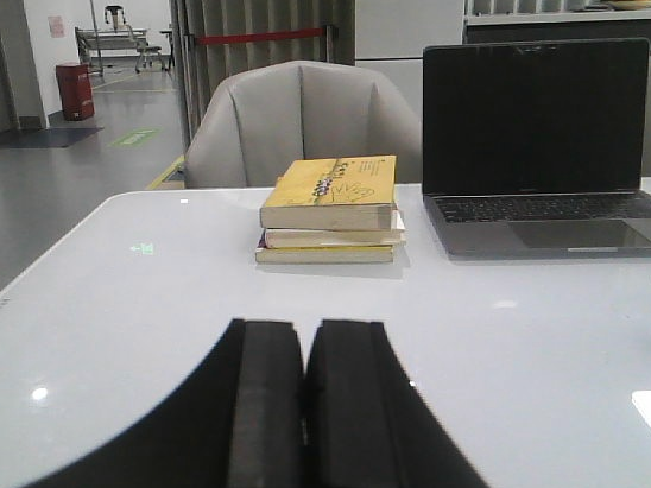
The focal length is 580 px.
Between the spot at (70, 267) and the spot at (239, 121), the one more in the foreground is the spot at (70, 267).
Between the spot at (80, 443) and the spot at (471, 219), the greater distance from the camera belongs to the spot at (471, 219).
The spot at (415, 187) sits 89.8 cm from the camera.
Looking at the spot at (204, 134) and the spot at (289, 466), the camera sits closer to the spot at (289, 466).
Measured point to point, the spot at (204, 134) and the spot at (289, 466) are 107.2 cm apart.
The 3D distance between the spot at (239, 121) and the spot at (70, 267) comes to 56.3 cm.
